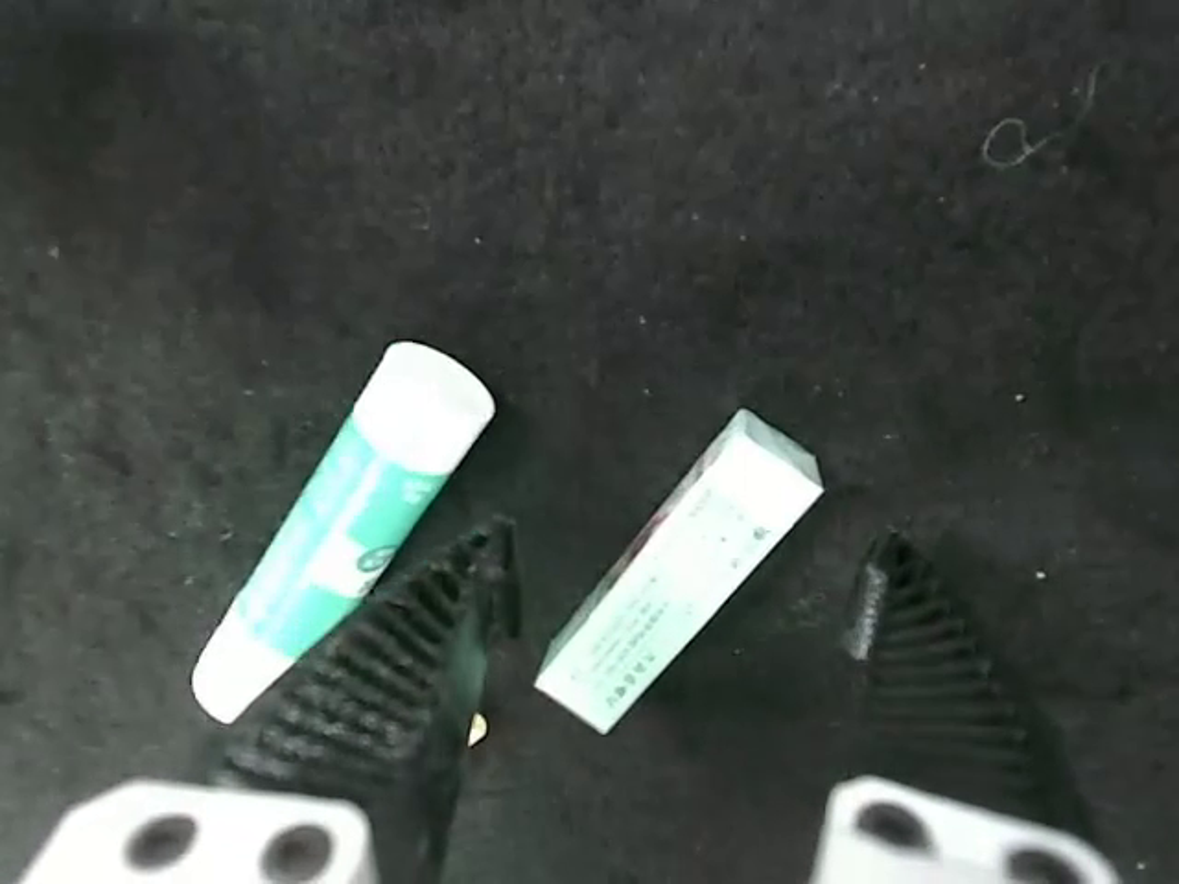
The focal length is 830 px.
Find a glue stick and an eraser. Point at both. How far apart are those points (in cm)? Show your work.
Glue stick: pixel (341, 525), depth ~ 14.7 cm
Eraser: pixel (680, 569), depth ~ 13.7 cm
Difference across the image ~ 5.9 cm
Depth difference = 14.7 - 13.7 = 1.0 cm
Distance = sqrt(difference across the image**2 + depth difference**2) = sqrt(5.9**2 + 1.0**2) = 6.0 cm
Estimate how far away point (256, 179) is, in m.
0.146
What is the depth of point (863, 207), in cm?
12.8
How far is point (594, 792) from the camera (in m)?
0.178
